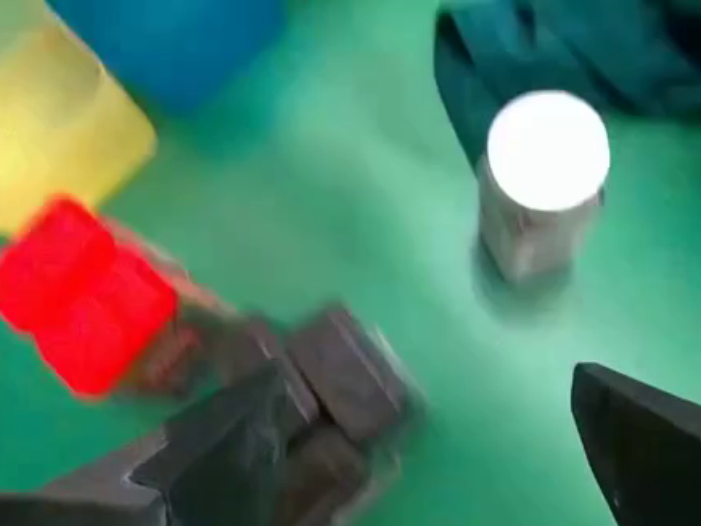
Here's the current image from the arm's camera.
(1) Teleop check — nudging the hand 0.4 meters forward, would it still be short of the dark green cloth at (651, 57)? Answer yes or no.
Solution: no
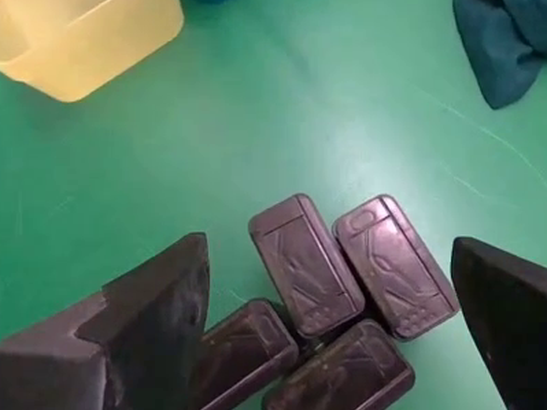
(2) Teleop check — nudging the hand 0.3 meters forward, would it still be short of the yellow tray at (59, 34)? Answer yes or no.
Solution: no
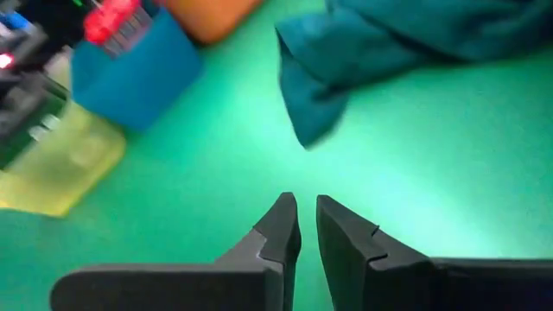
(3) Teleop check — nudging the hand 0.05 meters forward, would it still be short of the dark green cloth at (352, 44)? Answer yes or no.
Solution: yes
